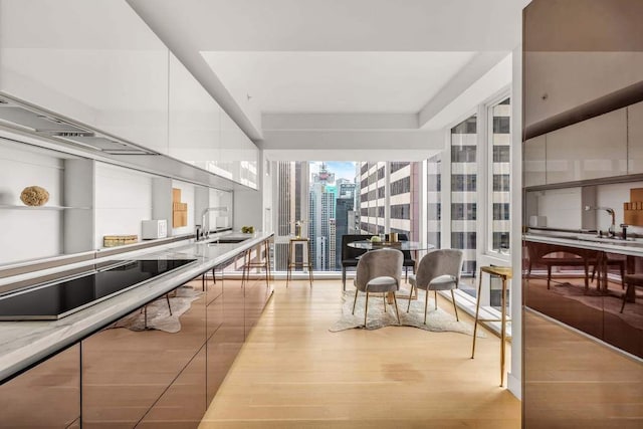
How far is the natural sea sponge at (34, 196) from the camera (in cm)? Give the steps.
Edge pixels: (19, 196), (49, 196)
True size ≈ 16.4 cm
Size in pixels = 49 − 19 = 30 px
Focal length ≈ 340 px
Distance from the camera = focal length × true size / size in pixels = 340 × 16.4 / 30 = 185.9 cm
